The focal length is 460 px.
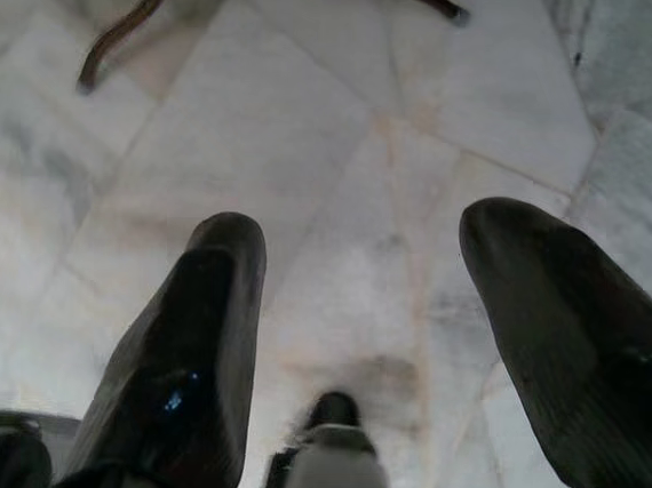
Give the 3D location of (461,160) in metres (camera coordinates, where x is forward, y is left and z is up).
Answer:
(0.682, -0.198, 0.122)

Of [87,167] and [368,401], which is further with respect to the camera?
[87,167]

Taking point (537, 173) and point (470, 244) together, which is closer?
point (470, 244)

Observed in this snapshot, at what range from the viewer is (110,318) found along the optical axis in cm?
69.1

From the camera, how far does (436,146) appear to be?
2.255ft

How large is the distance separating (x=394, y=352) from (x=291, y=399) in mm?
156

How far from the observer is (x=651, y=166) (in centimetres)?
66.5

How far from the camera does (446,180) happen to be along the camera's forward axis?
2.223ft

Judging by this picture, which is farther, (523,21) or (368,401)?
(523,21)

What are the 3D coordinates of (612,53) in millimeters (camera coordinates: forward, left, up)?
(703, -433, 289)

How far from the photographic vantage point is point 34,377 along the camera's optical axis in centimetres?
68.9

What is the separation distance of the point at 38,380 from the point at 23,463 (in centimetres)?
48.4

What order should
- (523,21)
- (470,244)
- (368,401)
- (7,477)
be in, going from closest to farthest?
(470,244), (7,477), (368,401), (523,21)

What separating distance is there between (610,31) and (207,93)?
63.4 centimetres

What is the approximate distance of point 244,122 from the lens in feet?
2.37

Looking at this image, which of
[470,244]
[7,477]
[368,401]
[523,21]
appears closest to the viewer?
[470,244]

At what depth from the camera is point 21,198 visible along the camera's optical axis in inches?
29.18

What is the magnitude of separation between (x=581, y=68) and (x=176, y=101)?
63.3 cm

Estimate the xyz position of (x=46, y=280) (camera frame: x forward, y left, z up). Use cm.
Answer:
(71.1, 43.6, -5.7)

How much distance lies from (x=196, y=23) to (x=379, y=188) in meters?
0.43

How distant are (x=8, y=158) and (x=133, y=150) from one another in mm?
226

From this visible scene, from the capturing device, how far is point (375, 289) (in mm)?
658

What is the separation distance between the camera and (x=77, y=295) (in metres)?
0.70
